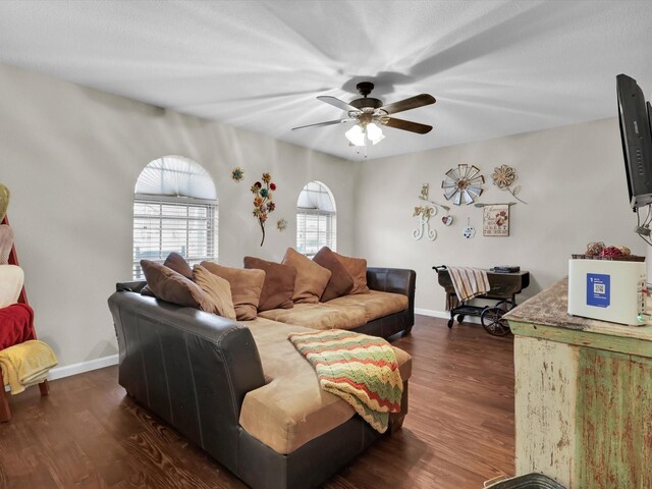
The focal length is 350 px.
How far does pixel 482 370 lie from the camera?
2.97 m

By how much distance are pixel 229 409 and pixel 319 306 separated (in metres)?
1.90

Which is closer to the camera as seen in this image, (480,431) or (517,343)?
(517,343)

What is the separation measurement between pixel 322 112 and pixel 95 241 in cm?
241

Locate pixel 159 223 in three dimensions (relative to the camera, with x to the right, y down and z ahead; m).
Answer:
(-1.68, -0.21, 3.54)

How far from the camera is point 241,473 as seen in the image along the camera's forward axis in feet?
4.99

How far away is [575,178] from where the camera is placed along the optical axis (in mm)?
3967

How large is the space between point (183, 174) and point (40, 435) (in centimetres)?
253

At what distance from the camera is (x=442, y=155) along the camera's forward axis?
4895 mm

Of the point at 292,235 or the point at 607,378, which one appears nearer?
the point at 607,378

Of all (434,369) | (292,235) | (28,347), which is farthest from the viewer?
(292,235)

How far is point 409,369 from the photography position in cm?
203

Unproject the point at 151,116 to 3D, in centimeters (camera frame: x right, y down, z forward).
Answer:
(-168, -123, 338)

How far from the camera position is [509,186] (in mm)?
4371

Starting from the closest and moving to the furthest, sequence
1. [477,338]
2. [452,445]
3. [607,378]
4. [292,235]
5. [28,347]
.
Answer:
[607,378] < [452,445] < [28,347] < [477,338] < [292,235]

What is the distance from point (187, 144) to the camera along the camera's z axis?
367 centimetres

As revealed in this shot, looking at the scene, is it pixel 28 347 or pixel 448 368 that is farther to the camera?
pixel 448 368

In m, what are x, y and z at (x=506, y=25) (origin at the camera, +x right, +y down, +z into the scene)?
(1.06, -1.28, 2.06)

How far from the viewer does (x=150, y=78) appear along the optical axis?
2.79m

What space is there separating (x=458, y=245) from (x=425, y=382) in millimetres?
2538

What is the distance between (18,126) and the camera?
263 cm

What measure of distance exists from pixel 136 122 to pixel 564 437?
147 inches

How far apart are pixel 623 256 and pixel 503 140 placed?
324 cm
